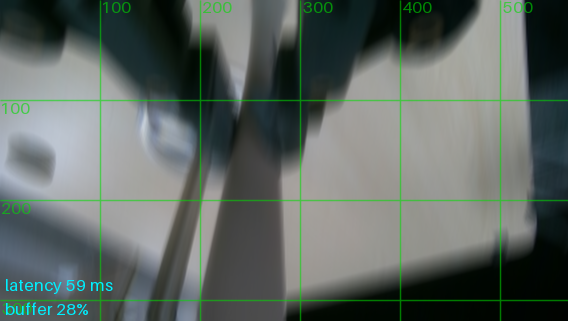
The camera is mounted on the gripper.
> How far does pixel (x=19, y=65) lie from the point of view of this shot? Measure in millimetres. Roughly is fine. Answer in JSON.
{"result_mm": 270}
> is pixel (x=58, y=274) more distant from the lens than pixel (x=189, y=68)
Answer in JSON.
{"result": true}
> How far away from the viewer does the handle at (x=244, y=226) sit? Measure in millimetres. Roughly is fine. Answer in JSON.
{"result_mm": 75}
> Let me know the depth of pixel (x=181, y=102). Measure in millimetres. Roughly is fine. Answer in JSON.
{"result_mm": 74}
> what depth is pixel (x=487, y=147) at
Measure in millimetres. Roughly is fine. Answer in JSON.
{"result_mm": 338}
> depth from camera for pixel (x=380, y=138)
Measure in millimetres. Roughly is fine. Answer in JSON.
{"result_mm": 329}
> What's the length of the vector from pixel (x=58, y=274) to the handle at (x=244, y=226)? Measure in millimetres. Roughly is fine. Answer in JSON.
{"result_mm": 2675}
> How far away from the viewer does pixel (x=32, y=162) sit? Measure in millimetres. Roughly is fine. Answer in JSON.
{"result_mm": 369}
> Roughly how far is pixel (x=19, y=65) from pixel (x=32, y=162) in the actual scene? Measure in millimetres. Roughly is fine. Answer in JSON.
{"result_mm": 154}
